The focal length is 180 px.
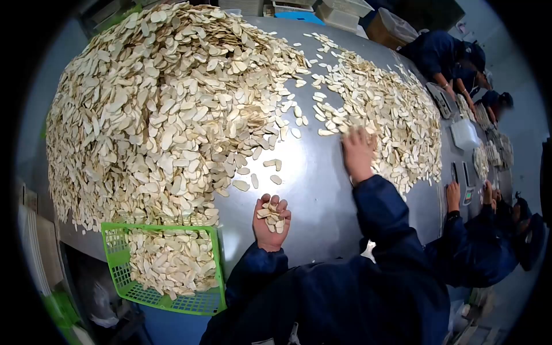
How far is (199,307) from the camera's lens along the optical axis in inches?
12.17

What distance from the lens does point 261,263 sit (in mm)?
358

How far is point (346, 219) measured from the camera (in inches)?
18.46

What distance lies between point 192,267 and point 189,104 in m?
0.362

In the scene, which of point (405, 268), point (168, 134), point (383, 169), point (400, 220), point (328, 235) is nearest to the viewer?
point (405, 268)

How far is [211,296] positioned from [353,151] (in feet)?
1.799

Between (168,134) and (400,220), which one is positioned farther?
(400,220)

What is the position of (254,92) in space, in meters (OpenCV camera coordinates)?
(-0.088, -0.261, 0.460)

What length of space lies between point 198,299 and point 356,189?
1.722 feet

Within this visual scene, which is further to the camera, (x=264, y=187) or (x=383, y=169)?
(x=383, y=169)

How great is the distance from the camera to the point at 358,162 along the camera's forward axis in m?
0.450

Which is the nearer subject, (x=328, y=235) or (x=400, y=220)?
(x=400, y=220)

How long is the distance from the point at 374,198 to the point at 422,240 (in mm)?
404

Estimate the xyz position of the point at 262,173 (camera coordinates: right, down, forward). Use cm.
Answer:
(-6.0, -2.4, 45.4)

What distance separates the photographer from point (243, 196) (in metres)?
0.438

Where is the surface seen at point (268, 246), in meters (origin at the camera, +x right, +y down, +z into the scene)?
(-0.039, 0.145, 0.385)

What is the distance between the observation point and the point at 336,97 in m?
0.543

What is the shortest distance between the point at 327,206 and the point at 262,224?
0.619ft

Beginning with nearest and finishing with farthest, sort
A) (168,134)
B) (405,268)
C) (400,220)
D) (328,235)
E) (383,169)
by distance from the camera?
(405,268), (168,134), (400,220), (328,235), (383,169)

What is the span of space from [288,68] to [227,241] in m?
0.570

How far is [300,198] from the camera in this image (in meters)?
0.466

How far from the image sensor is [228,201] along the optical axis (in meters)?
0.428

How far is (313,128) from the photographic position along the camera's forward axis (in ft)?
1.633
